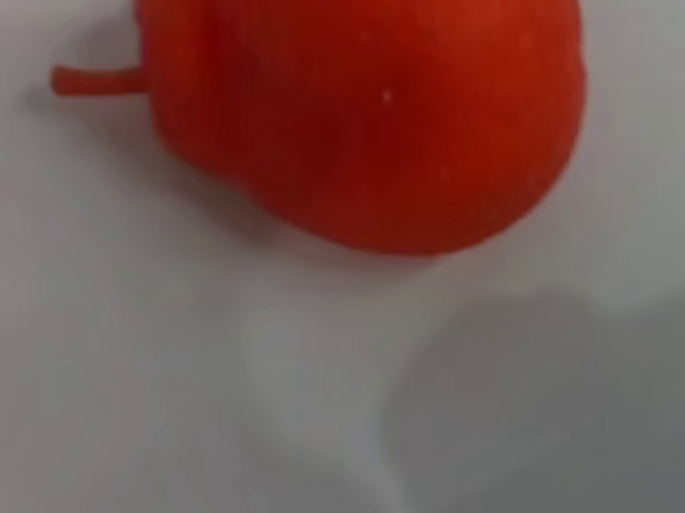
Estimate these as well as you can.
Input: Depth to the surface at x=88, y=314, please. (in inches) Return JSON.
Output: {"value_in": 10.5}
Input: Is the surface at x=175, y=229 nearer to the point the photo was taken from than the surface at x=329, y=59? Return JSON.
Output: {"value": false}
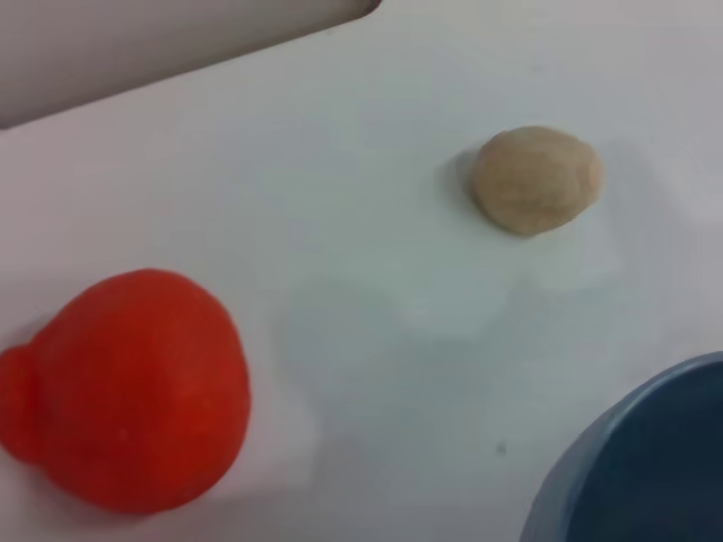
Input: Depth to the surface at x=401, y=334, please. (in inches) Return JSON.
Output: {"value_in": 12.6}
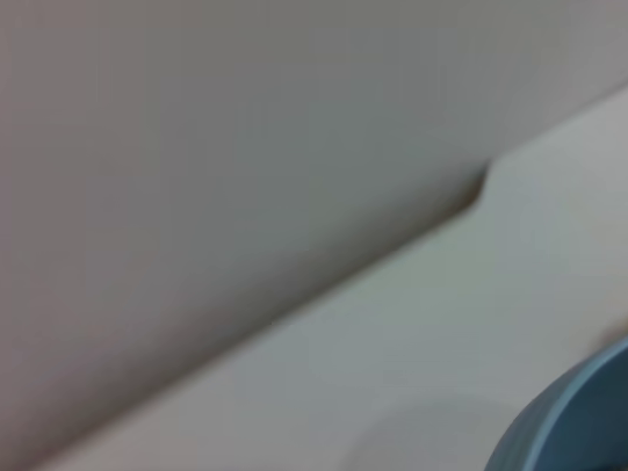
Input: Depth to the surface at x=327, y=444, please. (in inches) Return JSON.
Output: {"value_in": 13.0}
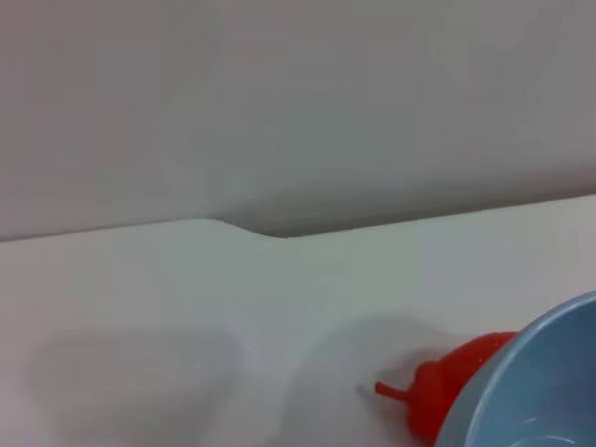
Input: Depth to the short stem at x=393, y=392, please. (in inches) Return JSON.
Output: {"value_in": 12.7}
